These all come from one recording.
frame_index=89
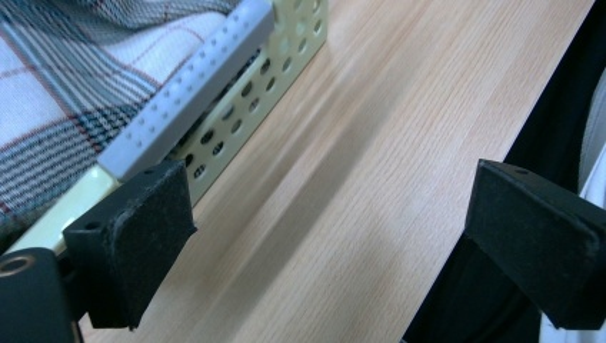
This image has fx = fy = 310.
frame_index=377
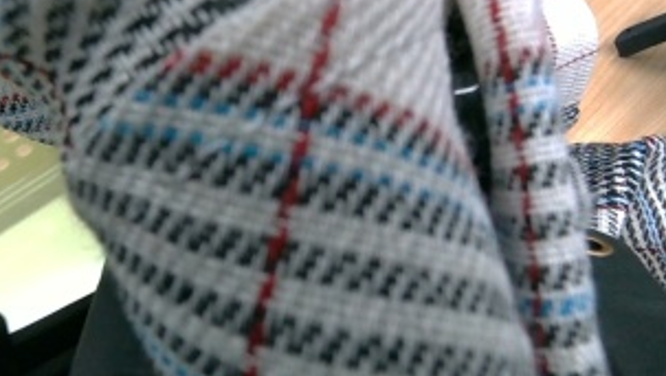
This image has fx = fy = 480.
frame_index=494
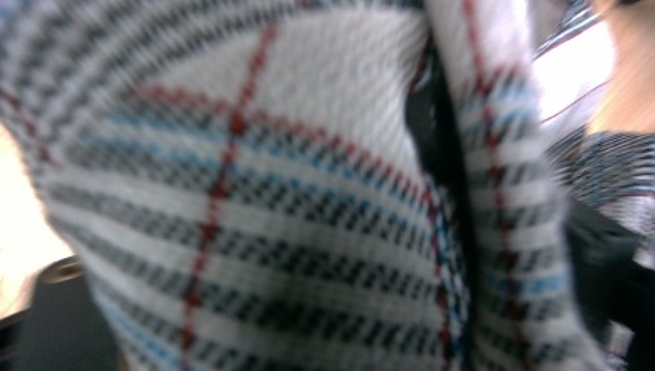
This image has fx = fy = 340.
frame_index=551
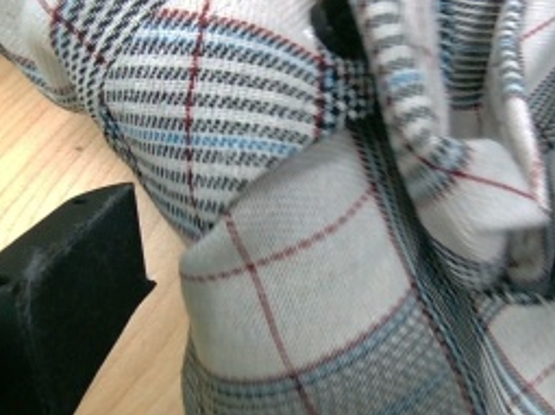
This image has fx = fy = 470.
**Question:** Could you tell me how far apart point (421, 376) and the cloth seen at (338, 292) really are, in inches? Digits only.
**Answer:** 1.0

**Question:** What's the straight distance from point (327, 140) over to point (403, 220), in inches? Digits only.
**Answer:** 1.0

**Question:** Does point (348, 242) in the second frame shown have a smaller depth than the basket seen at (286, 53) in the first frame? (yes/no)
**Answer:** yes

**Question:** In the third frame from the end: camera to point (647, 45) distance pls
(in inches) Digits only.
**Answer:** 14.6

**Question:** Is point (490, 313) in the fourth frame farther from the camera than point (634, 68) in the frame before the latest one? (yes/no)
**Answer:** no

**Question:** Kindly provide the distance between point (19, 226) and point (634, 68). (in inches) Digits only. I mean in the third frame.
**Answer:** 11.8

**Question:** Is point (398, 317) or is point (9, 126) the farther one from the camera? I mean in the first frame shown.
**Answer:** point (398, 317)

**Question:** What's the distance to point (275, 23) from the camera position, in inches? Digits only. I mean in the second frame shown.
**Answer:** 1.6

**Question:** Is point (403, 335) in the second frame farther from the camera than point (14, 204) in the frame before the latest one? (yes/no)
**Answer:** no

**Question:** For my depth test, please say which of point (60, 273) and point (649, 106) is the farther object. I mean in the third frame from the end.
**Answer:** point (649, 106)

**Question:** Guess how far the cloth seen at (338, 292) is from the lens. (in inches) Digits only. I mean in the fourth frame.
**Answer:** 3.1

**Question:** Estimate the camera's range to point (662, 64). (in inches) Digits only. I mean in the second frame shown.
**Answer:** 15.2

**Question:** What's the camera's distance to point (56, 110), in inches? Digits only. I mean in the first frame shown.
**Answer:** 3.8

